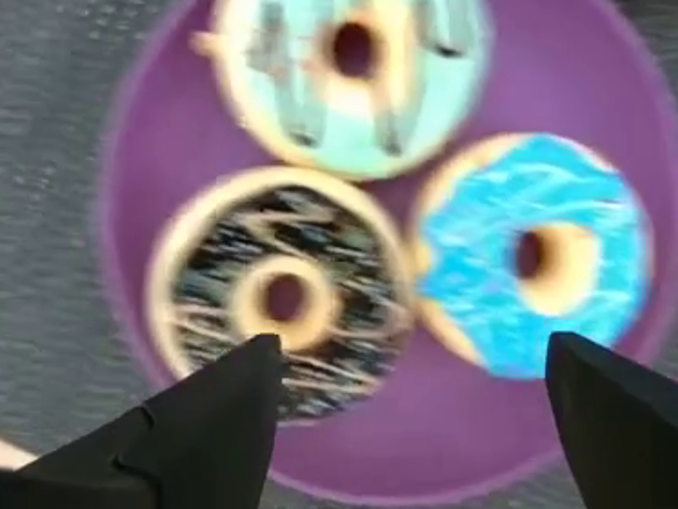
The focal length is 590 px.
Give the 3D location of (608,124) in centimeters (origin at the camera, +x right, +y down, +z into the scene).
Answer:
(9.8, -4.7, 20.9)

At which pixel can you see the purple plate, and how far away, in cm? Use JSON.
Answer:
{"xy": [144, 128], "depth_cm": 18.9}

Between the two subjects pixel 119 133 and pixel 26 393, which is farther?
pixel 26 393

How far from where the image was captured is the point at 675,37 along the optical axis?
22.1cm

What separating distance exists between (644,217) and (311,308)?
0.122 m

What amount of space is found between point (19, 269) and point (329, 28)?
136 millimetres

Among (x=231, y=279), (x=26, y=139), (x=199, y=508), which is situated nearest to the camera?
(x=199, y=508)

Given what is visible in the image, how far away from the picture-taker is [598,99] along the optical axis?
0.209 m

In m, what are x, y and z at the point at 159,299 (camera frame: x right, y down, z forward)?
(-0.052, 0.013, 0.174)

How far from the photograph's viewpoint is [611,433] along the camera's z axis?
3.16 inches

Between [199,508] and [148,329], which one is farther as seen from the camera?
[148,329]

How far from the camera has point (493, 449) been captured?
20.3 centimetres

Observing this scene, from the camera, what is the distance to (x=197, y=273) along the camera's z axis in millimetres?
174

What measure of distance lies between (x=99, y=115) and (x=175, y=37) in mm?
46

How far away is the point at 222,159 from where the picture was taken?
204mm

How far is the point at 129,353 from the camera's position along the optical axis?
0.702 ft

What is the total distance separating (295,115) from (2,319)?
128mm

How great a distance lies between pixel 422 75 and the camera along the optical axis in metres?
0.179
